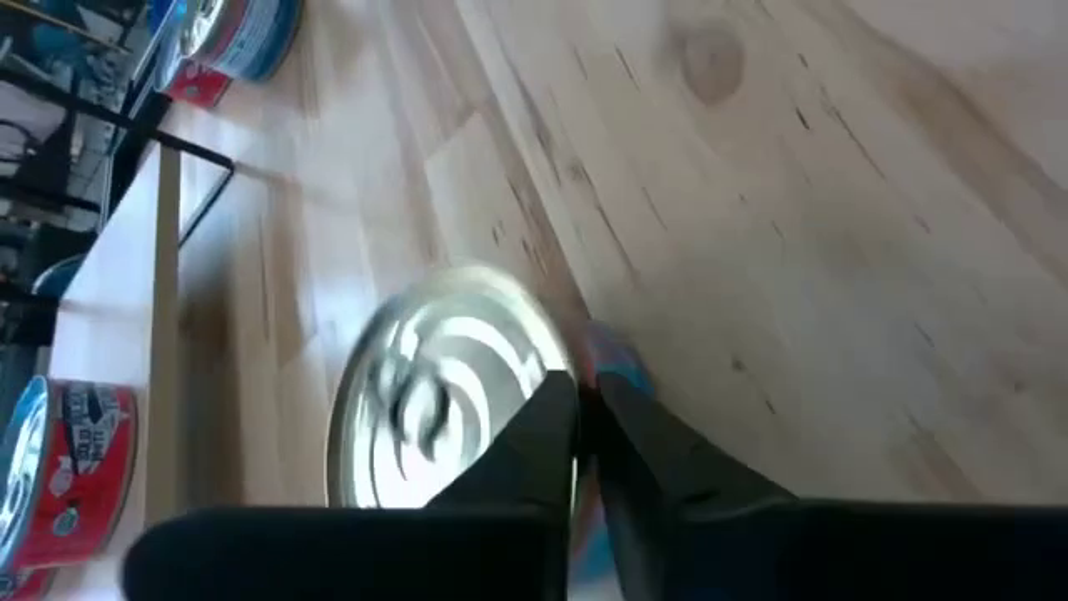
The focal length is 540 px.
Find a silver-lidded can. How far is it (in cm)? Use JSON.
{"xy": [458, 353], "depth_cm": 13.2}
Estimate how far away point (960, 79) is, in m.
0.10
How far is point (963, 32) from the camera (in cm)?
10.4
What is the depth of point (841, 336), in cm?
10.8
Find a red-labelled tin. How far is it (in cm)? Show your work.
Pixel: (72, 428)
Endpoints: (64, 564), (72, 383)
Size in the image = √((72 − 64)² + (564 − 383)²) = 181 px
Real size ≈ 7.9 cm
Depth = focal length × real size ÷ size in the image = 540 × 7.9 ÷ 181 = 23.6 cm
